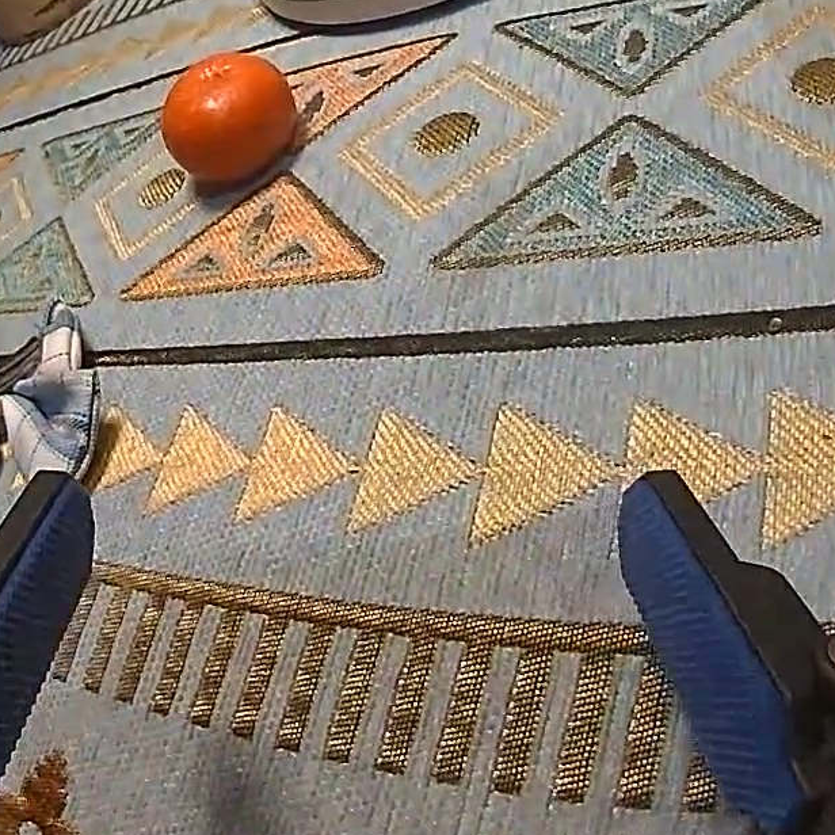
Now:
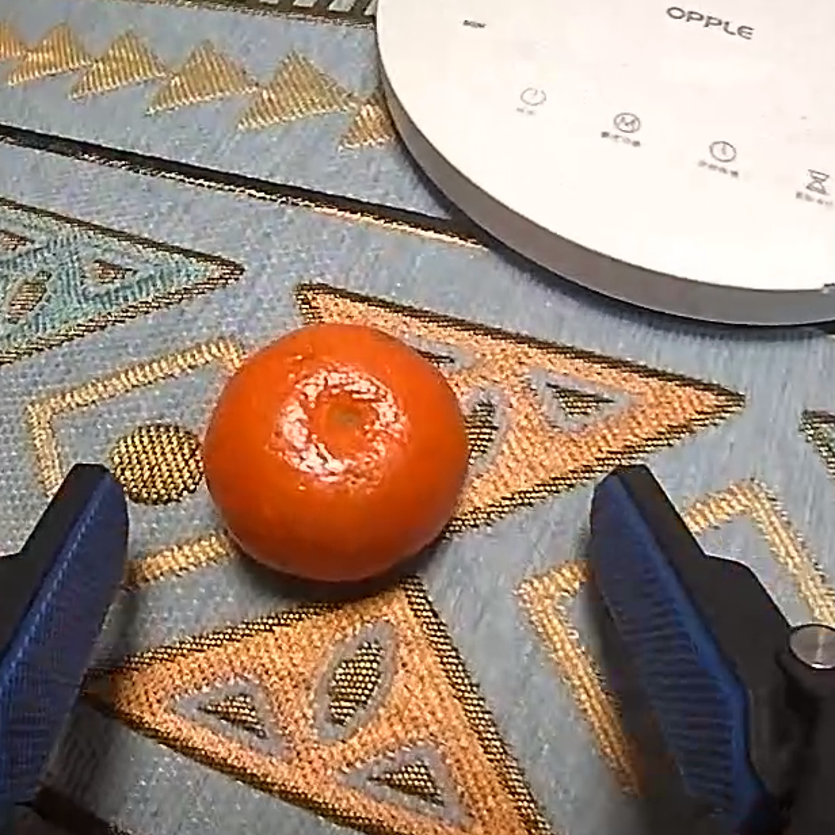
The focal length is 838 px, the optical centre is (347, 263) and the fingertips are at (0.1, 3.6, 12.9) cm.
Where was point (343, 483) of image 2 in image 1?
[221, 111]
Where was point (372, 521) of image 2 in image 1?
[243, 131]
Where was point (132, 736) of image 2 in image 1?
[151, 302]
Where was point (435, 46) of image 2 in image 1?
out of view
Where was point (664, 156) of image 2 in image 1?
out of view
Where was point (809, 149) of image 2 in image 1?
out of view
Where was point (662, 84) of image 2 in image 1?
out of view
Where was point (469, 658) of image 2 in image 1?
[316, 190]
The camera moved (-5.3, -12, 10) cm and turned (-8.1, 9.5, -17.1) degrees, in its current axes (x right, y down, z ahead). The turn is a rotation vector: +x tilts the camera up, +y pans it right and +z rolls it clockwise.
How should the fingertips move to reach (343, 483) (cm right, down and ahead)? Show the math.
In image 1: (221, 111)
Lens distortion: small
Without the rotation = (221, 111) rotated by (8.1, -9.5, 17.1) degrees = (141, -77)
Disparity in y = -77 - 483 = -560 px
Pixels from centre = -77 - 263 = -340 px
Depth = (focal length × move down - pixels from centre × move ahead) / disparity = (838 × (-12) - (-340) × 10) / (-560) = (-10056 - (-3400)) / (-560) = -6656 / (-560) = 11.9 cm
Right of the camera = (x - centre x) × depth / focal length = (343 - 347) × 11.9 / 838 = -0.1 cm
Down from the camera = (y - centre y) × depth / focal length = (483 - 263) × 11.9 / 838 = 3.1 cm
Offset = (right, down, depth) - fingertips = (-0.1, 3.1, 11.9) - (0.1, 3.6, 12.9) = (-0.2, -0.5, -1.0) cm
Would closing now pinch that exact spot? yes
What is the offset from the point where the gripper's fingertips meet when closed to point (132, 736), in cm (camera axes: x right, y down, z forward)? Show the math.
In image 1: (151, 302)
Lens distortion: too large to triangulate
Estimated depth ≈ 11.8 cm
Right of the camera ≈ -3.5 cm
Down from the camera ≈ 7.7 cm
Offset = (right, down, depth) - fingertips = (-3.5, 7.7, 11.8) - (0.1, 3.6, 12.9) = (-3.6, 4.1, -1.1) cm
Would closing now pinch that exact spot? no
